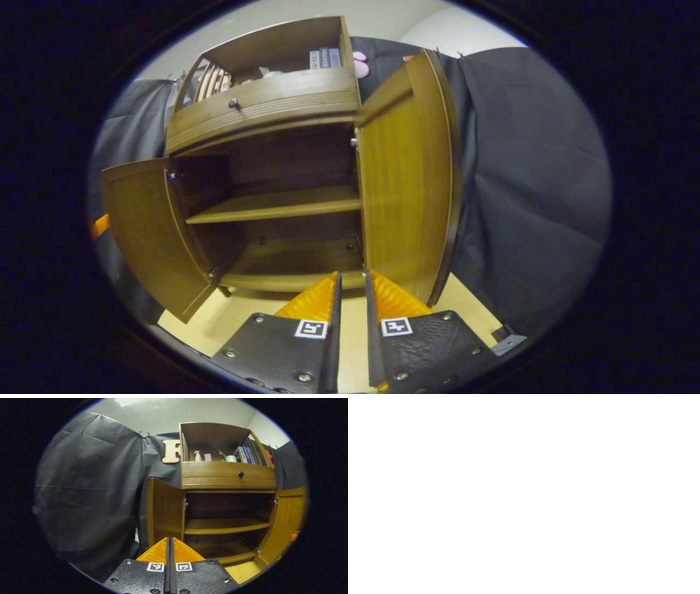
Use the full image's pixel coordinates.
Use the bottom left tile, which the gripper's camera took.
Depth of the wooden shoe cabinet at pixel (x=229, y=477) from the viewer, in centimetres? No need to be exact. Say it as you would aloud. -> Thirty-five centimetres
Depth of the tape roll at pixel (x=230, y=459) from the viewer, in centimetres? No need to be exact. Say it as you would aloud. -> Forty-nine centimetres
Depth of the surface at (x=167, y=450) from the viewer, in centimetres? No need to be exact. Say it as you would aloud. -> Eighty-seven centimetres
